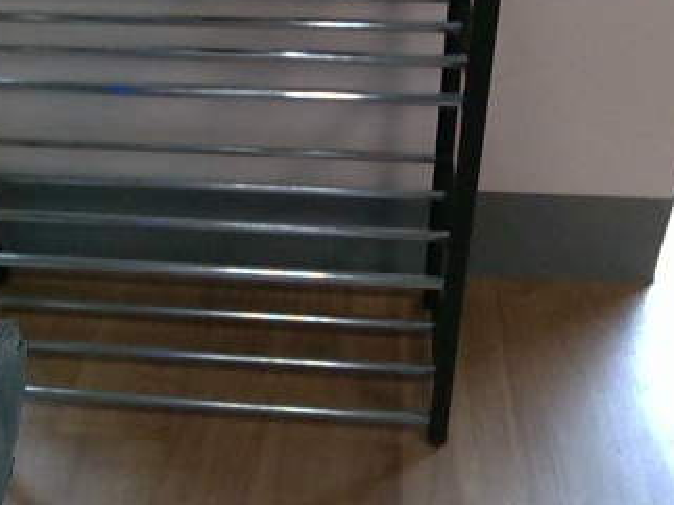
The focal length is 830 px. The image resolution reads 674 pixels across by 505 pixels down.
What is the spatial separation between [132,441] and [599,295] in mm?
507

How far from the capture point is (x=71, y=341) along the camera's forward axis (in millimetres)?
843

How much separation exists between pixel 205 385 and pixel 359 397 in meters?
0.148

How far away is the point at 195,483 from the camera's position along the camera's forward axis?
0.727m

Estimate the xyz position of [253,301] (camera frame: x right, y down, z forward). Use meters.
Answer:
(-0.089, 0.050, 0.884)

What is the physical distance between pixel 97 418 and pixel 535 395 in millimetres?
408

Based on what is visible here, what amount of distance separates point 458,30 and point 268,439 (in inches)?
15.53

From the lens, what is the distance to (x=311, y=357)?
835 mm

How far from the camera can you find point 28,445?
29.62 inches

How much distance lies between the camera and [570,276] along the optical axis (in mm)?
915

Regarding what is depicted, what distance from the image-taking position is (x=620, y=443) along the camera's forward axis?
2.509 ft

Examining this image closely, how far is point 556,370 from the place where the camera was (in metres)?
0.828

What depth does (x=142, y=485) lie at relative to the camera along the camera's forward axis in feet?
2.377

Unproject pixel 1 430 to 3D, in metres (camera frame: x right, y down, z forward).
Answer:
(-0.037, 0.020, 0.092)

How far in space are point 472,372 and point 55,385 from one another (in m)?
0.402

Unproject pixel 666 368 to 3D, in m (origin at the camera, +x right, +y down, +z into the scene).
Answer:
(0.320, 0.111, 0.836)

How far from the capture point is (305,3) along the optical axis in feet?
2.254
